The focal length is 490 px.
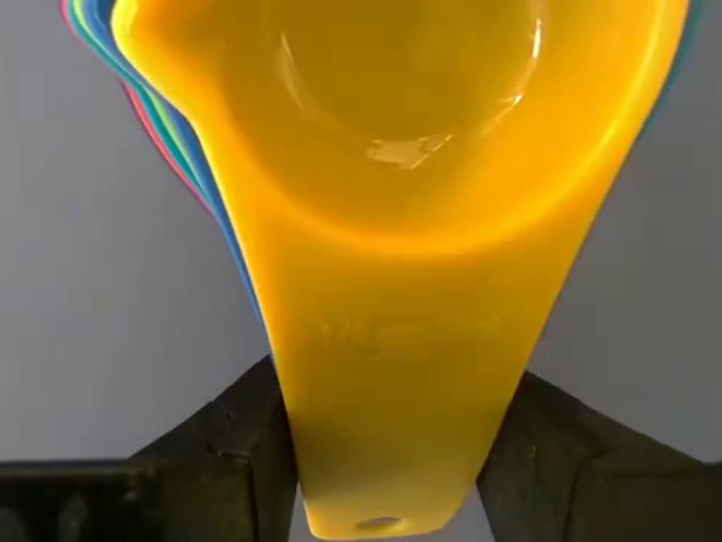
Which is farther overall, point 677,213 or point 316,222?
point 677,213

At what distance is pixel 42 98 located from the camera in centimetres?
15.7

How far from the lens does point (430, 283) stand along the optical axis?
6.6 centimetres

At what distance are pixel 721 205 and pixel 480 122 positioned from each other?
0.432ft

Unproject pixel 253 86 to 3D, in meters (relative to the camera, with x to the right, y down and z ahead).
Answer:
(-0.014, -0.024, 0.062)

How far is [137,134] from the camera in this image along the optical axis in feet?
0.517

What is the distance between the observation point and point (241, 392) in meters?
0.077

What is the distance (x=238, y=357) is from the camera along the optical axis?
0.159 metres

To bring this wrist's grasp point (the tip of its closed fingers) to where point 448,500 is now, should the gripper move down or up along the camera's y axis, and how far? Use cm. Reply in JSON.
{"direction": "down", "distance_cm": 2.7}

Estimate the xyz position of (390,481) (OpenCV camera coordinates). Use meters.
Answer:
(0.005, 0.040, 0.093)

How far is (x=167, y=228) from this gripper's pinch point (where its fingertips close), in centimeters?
9.1

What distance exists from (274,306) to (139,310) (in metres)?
0.110

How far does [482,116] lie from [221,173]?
0.038 meters

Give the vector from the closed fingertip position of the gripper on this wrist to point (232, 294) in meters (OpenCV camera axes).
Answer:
(-0.047, -0.012, 0.049)

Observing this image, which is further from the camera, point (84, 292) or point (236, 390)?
point (84, 292)

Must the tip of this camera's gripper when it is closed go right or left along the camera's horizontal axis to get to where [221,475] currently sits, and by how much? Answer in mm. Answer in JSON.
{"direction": "left", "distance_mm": 19}

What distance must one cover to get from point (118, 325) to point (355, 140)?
0.124 meters

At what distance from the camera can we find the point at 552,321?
16.0 centimetres

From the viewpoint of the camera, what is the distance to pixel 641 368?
160 millimetres

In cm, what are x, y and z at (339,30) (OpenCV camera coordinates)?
(-0.3, -3.2, 6.4)

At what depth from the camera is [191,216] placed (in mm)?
158

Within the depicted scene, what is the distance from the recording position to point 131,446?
159 millimetres

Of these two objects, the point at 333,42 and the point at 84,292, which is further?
the point at 84,292

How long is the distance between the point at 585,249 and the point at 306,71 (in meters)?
0.124

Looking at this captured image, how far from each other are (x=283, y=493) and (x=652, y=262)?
0.457 ft
